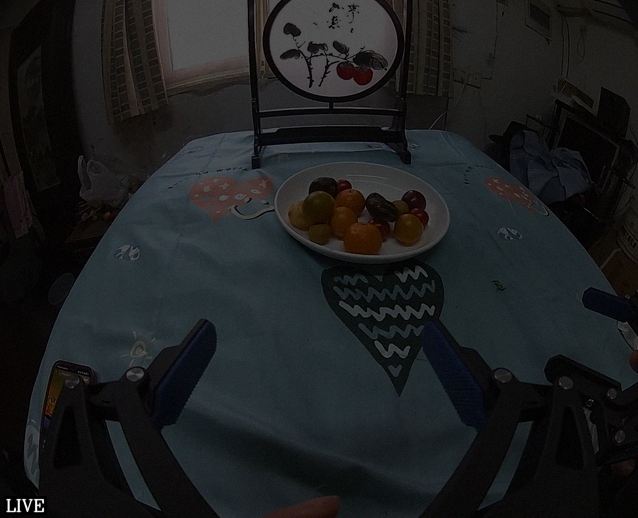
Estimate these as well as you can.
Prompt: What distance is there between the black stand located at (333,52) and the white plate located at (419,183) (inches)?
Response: roughly 13.4 inches

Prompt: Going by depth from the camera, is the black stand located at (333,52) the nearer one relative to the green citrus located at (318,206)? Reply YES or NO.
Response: NO

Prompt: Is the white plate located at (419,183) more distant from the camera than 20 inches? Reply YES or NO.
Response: NO

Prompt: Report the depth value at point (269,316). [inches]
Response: roughly 10.2 inches

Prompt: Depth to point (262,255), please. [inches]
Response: roughly 12.7 inches

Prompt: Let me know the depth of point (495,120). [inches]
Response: roughly 41.6 inches

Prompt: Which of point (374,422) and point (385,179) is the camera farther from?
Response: point (385,179)

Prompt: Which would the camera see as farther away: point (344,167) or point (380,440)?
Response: point (344,167)

